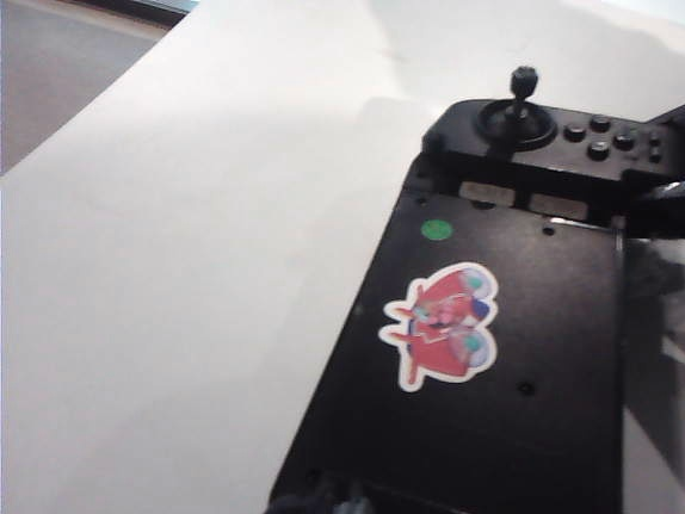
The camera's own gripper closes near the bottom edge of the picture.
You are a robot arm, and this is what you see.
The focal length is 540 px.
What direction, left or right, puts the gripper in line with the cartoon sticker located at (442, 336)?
It's right for the cartoon sticker located at (442, 336).
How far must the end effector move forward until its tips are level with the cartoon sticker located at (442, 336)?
Around 6.6 centimetres to go.
